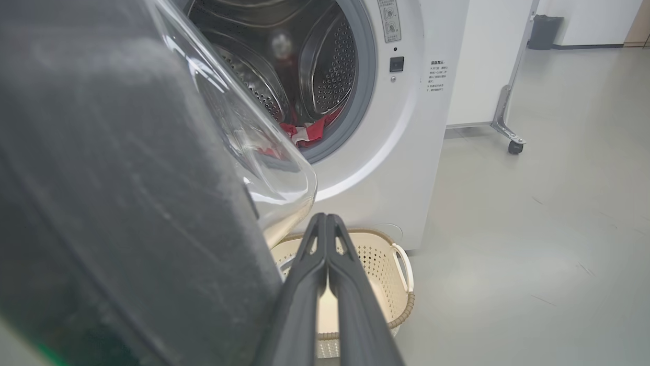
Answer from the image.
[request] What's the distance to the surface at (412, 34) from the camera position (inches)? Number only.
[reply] 14.3
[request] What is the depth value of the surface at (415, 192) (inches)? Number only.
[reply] 20.6
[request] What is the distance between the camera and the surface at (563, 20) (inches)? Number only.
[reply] 91.9
